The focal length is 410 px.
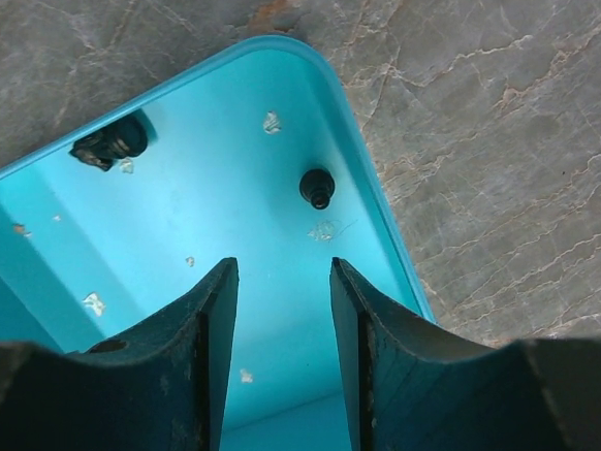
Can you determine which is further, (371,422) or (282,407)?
(282,407)

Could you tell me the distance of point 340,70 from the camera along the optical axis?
16.6 cm

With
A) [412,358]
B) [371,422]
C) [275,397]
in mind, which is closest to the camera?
[412,358]

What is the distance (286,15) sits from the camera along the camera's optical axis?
0.514 feet

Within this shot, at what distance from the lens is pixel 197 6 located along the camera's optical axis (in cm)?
15.4

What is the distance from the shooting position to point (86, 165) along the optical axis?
6.86 inches

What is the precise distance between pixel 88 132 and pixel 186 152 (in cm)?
6.0

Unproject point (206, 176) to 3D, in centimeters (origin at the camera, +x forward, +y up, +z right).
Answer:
(17.9, 2.2, -4.2)

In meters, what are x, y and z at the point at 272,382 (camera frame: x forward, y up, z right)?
(0.227, -0.088, -0.016)

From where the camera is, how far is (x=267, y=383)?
0.227m

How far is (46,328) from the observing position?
0.676 feet

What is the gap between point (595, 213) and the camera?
0.197 m

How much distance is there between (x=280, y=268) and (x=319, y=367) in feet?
0.217

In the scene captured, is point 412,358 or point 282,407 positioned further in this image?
point 282,407

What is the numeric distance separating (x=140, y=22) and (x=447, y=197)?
0.152 metres

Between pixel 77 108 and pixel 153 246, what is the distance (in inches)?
2.71

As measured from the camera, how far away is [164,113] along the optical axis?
0.546 ft

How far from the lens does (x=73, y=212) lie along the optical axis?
0.183m

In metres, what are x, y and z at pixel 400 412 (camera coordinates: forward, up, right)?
(0.065, -0.030, 0.016)

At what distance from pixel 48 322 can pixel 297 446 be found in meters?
0.145

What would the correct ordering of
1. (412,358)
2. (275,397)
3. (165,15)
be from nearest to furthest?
(412,358), (165,15), (275,397)

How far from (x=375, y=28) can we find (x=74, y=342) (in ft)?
0.694

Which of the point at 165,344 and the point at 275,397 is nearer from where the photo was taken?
the point at 165,344
